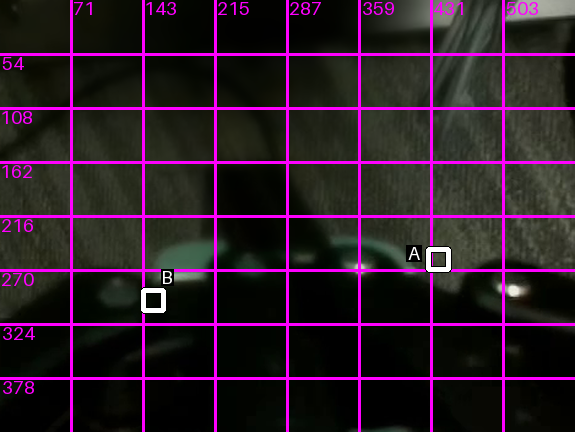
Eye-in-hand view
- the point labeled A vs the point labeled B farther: point labeled A
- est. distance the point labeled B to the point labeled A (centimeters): 84.4
